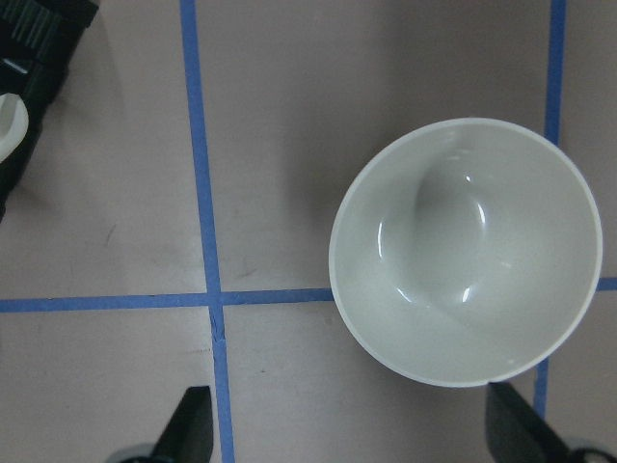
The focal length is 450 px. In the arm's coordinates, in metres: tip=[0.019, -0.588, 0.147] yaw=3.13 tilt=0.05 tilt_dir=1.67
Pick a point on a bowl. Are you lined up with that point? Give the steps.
Bowl: at (466, 240)
Where the gripper would land: (333, 310)
Error right in the image ≈ 0.097 m
Error up in the image ≈ 0.025 m
Image right, in the arm's axes = (cos(yaw), sin(yaw)) = (cos(3.13), sin(3.13)) = (-1.000, 0.012)
Image up, in the arm's axes = (-sin(yaw), cos(yaw)) = (-0.012, -1.000)
Move = error right × image right + error up × image up = 0.097 × (-1.000, 0.012) + 0.025 × (-0.012, -1.000) = (-0.097, -0.024) m
New position = tip + move = (0.019, -0.588) + (-0.097, -0.024) = (-0.078, -0.612) m
Distance to move = √((-0.097)² + (-0.024)²) = 0.100 m
Lined up (within 0.02 m)? 0.100 ≥ 0.02, so no
